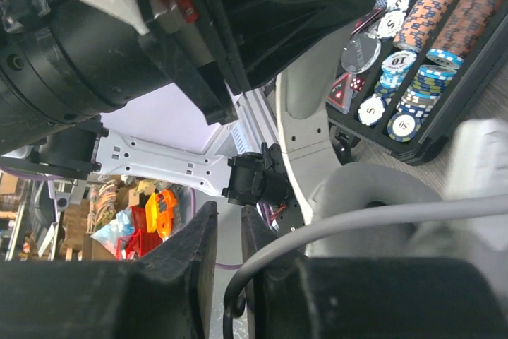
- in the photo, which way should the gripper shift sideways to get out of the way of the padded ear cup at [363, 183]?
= left
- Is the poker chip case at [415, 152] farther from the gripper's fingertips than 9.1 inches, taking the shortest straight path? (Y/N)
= Y.
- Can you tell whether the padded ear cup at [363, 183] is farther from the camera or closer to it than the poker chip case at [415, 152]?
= closer
